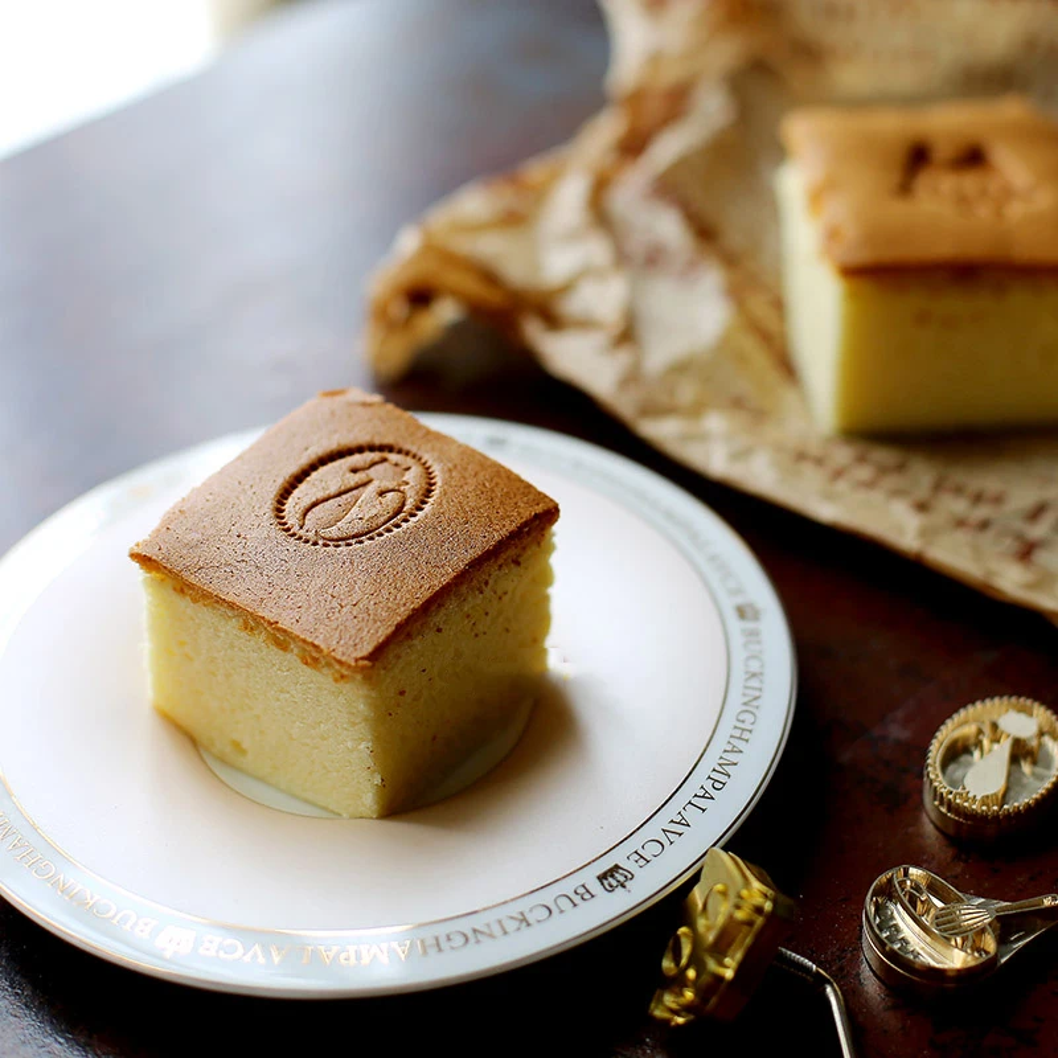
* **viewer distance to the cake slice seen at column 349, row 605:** 0.431 metres.
